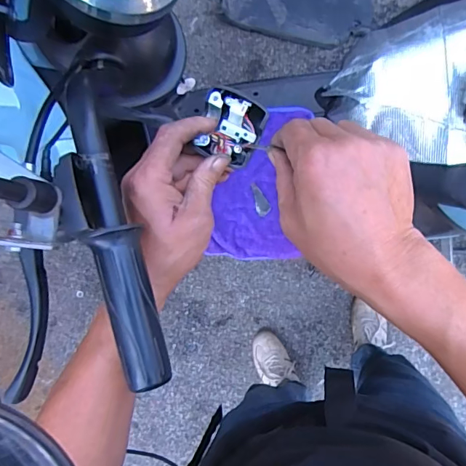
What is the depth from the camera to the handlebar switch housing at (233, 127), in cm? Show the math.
Opposite edges: (227, 88), (205, 155)
Physical span across the view ≈ 6.0 cm
Span in pixels = sqrt((227 - 205)^2 + (155 - 88)^2) = 71 px
Focal length ≈ 430 px
Distance = focal length * physical span / span in pixels = 430 * 6.0 / 71 = 36.3 cm
